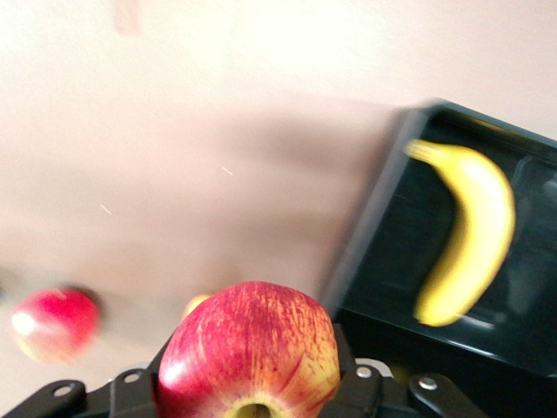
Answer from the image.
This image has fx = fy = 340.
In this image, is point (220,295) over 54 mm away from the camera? yes
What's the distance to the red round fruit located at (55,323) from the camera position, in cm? 35.8 cm
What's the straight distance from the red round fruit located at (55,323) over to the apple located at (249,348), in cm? 35.3 cm
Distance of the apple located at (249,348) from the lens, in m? 0.104 m
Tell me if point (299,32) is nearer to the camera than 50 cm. yes
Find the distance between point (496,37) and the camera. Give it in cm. 27.2 cm
